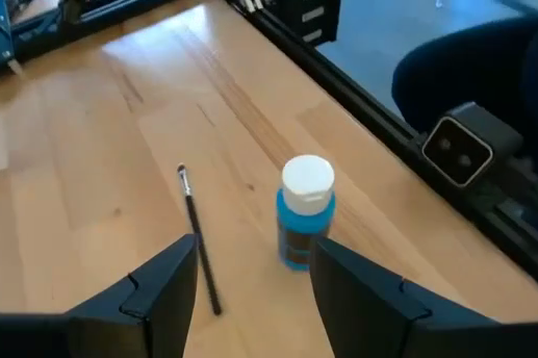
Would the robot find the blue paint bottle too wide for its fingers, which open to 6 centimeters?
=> No.
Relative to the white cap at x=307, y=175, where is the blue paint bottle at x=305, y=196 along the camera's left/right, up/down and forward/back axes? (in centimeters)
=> 0 to the left, 1 down, 0 back
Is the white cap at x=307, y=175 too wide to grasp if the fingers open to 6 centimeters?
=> No.
